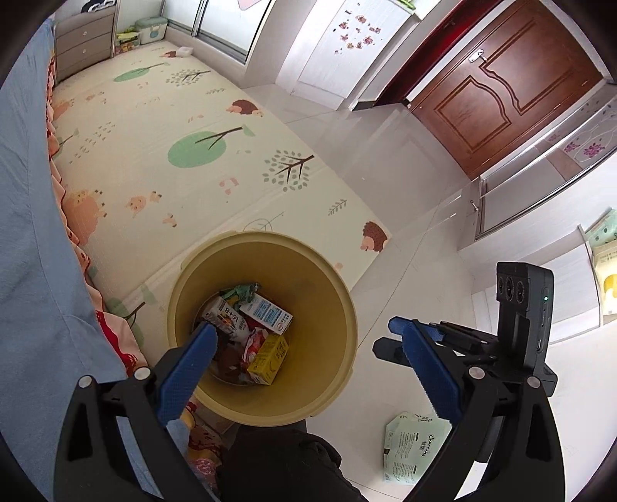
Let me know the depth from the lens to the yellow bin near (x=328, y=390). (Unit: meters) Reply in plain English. Close to 0.318 m.
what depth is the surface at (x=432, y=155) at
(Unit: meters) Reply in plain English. Estimated at 1.524 m.
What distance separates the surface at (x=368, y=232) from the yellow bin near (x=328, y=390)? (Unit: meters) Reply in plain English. My estimate is 0.643 m.
